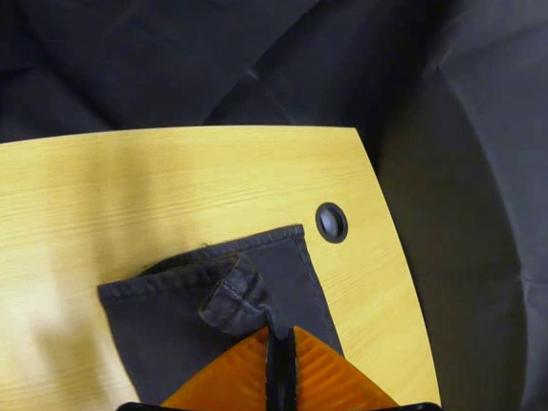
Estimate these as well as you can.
**From where this photo was taken, how far away is point (171,196) in cm? Tell me briefly.**
Roughly 25.8 cm from the viewpoint.

**How far is it from point (171,196) over to point (228,4) in cm? Tell me briefly.**
~41.3 cm

**what is distance of point (444,140) to the camera
[cm] Tell me briefly.**
Depth: 30.4 cm.

**Okay, how far behind point (228,4) does point (131,58) sit in cm? Answer in a sentence.**
It's 11.9 cm deeper.

**camera to point (470,79) distance pls
[cm] Tell me briefly.**
Maybe 25.0 cm.

**how far between point (131,58) and point (444,140)
[cm] Answer in a sentence.**
It comes to 61.3 cm.

**how far away is point (220,205) from the camera in this shot
[cm] Answer in a sentence.**
That's 28.1 cm.

